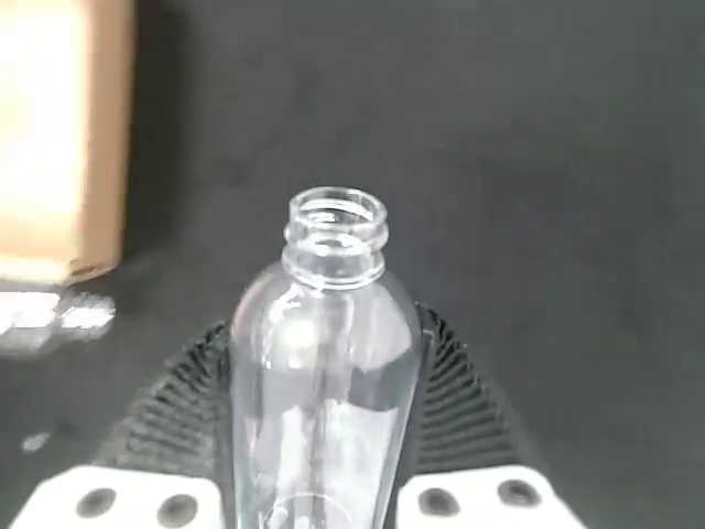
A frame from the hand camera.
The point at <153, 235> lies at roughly 0.257 m from the camera.
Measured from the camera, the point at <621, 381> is 0.279 m away.
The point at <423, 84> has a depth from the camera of 0.259 m.
